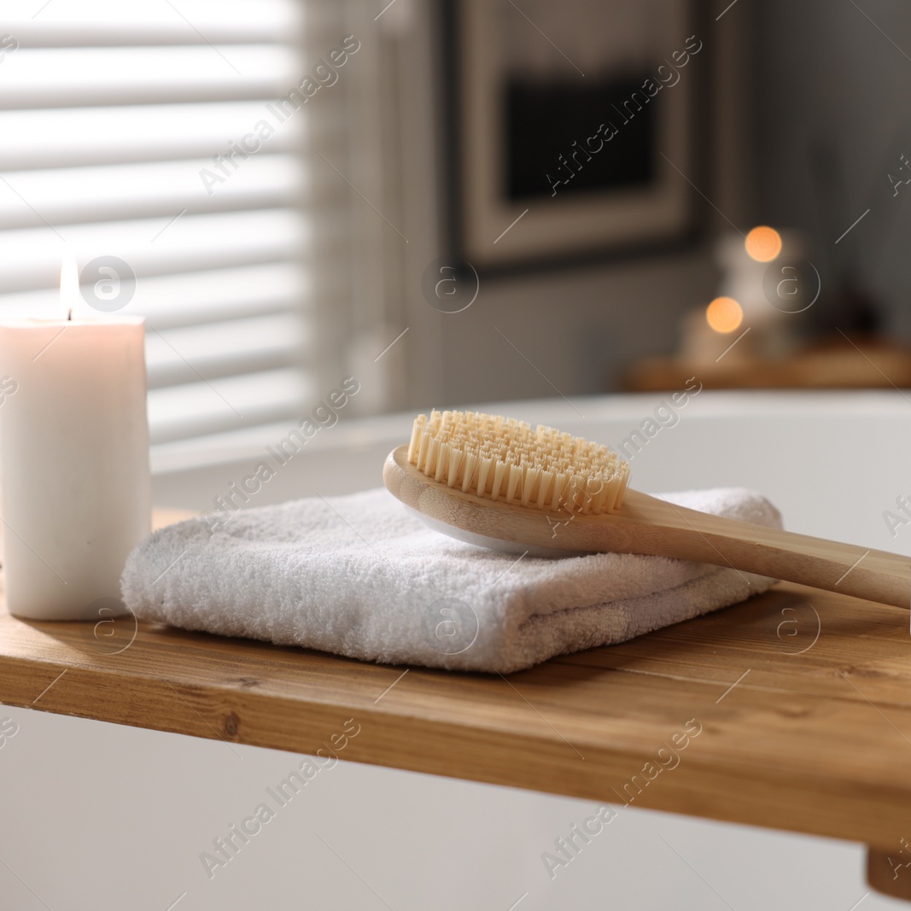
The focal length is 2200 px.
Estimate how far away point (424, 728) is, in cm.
83.6
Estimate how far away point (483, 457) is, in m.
0.91
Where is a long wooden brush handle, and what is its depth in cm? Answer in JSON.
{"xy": [767, 551], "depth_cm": 93.9}
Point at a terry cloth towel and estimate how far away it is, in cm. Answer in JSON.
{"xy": [417, 586], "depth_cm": 88.6}
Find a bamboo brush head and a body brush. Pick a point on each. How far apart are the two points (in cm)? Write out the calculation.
Bamboo brush head: pixel (517, 464), depth ≈ 92.1 cm
Body brush: pixel (600, 505), depth ≈ 92.8 cm
Offset across the image ≈ 3.9 cm
Depth offset = 92.8 - 92.1 = 0.7 cm
Distance = √(offset across the image² + depth offset²) = √(3.9² + 0.7²) = 4.0 cm
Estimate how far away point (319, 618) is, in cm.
90.9
